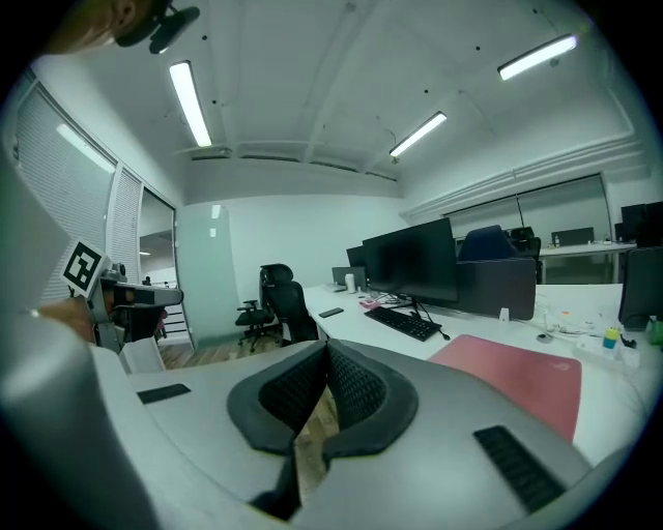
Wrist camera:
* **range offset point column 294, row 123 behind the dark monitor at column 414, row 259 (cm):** 151
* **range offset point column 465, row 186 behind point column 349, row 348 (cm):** 215
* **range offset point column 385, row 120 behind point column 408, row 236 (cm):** 148
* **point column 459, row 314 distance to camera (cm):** 63
